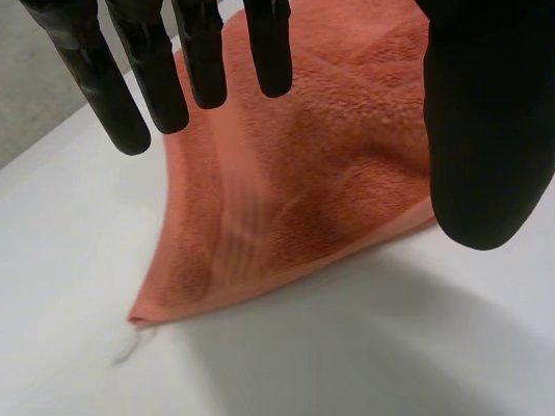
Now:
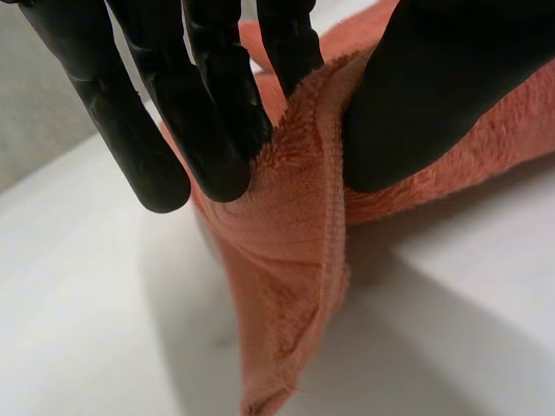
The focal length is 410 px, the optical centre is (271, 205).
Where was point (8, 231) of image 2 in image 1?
out of view
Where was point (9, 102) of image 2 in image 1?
out of view
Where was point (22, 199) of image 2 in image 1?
out of view
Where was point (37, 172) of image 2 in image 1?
out of view
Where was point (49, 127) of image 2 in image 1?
out of view
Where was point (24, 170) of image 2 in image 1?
out of view
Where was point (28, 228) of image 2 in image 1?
out of view
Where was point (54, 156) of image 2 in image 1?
out of view
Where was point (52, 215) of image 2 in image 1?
out of view
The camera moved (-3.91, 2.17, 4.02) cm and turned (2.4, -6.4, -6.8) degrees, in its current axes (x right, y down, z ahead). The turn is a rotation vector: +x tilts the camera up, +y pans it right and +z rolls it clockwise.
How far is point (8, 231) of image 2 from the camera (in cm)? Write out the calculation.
Match in image 1: out of view, so can't triangulate
Estimated depth: about 42.9 cm
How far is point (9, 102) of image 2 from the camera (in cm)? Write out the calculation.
Match in image 1: out of view, so can't triangulate
Estimated depth: about 58.7 cm
